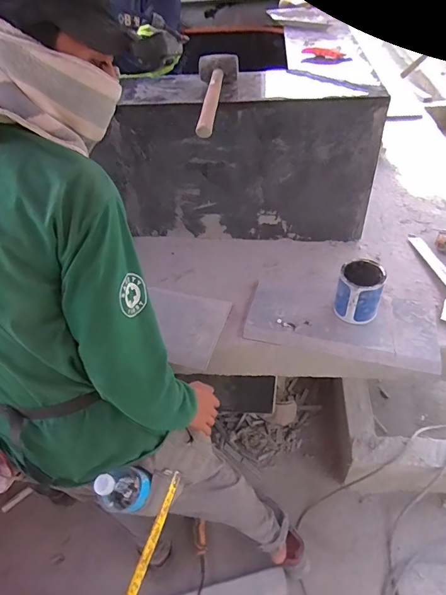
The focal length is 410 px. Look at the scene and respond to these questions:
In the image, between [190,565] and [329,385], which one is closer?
[190,565]

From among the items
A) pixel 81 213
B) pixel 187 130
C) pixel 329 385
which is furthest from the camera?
pixel 329 385

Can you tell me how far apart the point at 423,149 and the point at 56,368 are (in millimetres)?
1655

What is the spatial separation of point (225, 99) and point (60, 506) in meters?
1.388

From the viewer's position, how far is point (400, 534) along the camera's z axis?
1.281 metres

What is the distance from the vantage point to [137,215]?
1222mm

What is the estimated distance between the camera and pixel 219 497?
3.294 ft

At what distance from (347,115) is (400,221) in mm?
461

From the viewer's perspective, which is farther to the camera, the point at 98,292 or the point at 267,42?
the point at 267,42

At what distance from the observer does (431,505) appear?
52.84 inches

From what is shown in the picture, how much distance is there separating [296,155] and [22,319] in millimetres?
794

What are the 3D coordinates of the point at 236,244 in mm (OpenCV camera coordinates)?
(41, -161, 1240)

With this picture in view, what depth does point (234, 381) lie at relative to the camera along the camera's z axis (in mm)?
1533

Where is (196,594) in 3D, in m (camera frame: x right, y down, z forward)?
(-0.077, 0.855, 1.180)

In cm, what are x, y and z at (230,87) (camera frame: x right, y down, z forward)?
(1.8, -53.5, 104.3)

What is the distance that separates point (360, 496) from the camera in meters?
1.371

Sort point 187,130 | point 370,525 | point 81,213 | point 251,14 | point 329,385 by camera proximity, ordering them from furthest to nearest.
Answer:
1. point 251,14
2. point 329,385
3. point 370,525
4. point 187,130
5. point 81,213

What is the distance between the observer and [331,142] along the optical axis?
1.021 m

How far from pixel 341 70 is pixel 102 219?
36.65 inches

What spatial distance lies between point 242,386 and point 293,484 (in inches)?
14.89

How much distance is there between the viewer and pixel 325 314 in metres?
1.014

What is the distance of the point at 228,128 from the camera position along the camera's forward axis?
3.378ft

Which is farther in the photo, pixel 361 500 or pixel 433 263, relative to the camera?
pixel 361 500
